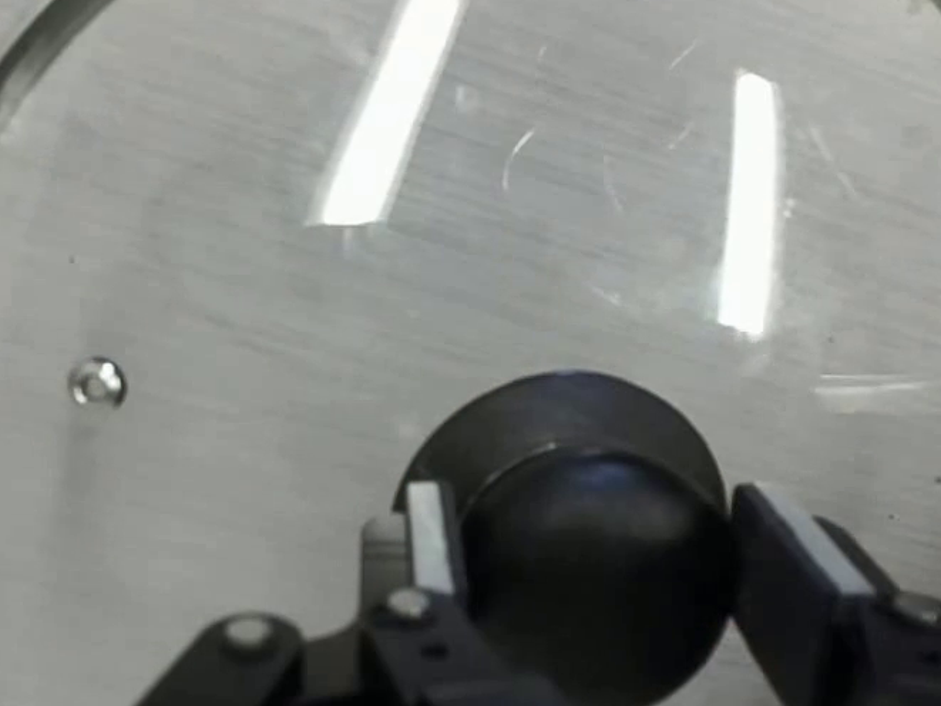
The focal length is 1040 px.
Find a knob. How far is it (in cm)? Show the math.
Location: (605, 612)
Endpoints: (515, 380), (666, 698)
Apparent size = √((666 − 515)² + (698 − 380)²) = 352 px
Physical size ≈ 5.6 cm
Depth = focal length × physical size / apparent size = 1040 × 5.6 / 352 = 16.5 cm
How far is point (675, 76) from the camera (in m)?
0.30
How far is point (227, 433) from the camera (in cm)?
33.1
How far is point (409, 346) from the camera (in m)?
0.32
